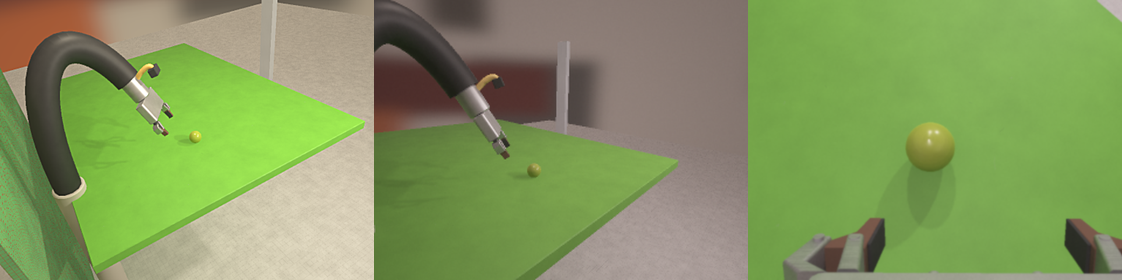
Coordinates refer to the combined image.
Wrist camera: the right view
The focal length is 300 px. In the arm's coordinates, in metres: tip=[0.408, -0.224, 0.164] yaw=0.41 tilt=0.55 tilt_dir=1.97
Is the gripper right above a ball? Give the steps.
Ball: at (930, 147)
Where the gripper would land: (967, 240)
Offset right in the image: about -0.028 m
Offset up in the image: about 0.063 m
Image right, in the arm's axes = (cos(yaw), sin(yaw)) = (cos(0.41), sin(0.41)) = (0.917, 0.399)
Image up, in the arm's axes = (-sin(yaw), cos(yaw)) = (-0.399, 0.917)
Move = offset right * image right + offset up * image up = -0.028 * (0.917, 0.399) + 0.063 * (-0.399, 0.917) = (-0.051, 0.047) m
Goal = tip + move = (0.408, -0.224) + (-0.051, 0.047) = (0.357, -0.177) m
Distance to move = sqrt((-0.051)^2 + 0.047^2) = 0.069 m
Lined up (within 0.02 m)? 0.069 >= 0.02, so no
